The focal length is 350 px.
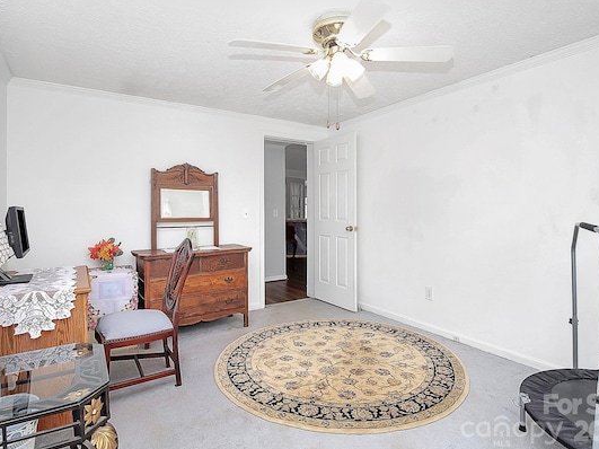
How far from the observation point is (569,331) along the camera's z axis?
2.58 m

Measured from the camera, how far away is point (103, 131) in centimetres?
344

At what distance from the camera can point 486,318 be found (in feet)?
10.1

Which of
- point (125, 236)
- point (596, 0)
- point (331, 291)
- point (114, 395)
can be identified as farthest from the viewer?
point (331, 291)

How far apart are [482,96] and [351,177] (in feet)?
5.25

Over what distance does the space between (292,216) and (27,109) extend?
254 inches

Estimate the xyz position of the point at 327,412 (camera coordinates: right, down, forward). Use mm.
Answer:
(173, 1148, 2182)

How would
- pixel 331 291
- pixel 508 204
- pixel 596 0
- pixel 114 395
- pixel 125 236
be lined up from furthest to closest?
pixel 331 291 > pixel 125 236 > pixel 508 204 > pixel 114 395 > pixel 596 0

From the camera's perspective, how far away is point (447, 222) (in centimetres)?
339

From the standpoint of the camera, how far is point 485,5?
6.45 ft

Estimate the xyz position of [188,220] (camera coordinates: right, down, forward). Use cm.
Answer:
(-121, -5, 388)

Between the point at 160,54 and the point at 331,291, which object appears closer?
the point at 160,54

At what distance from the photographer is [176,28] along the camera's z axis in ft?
7.24

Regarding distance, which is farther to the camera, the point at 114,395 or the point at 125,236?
the point at 125,236

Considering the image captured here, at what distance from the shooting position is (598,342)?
246 centimetres

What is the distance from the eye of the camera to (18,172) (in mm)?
3092

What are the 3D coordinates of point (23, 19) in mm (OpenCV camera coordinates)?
(-1660, -1231, 2105)

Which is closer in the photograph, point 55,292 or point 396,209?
point 55,292

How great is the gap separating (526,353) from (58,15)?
3998mm

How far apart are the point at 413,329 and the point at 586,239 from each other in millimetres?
1727

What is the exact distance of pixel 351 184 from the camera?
4217 millimetres

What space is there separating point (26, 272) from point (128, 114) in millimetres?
1795

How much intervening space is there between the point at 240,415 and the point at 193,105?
10.2 ft
